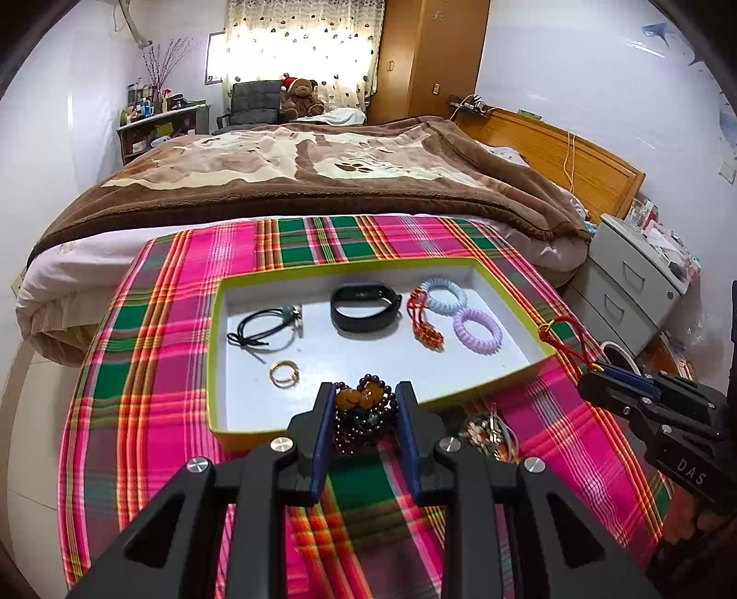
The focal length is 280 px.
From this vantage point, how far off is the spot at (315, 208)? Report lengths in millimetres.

About 505 mm

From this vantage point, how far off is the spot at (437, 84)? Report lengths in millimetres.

About 1468 mm

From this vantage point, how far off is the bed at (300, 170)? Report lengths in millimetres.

About 731 mm

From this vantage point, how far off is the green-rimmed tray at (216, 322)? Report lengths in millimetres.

About 203 mm

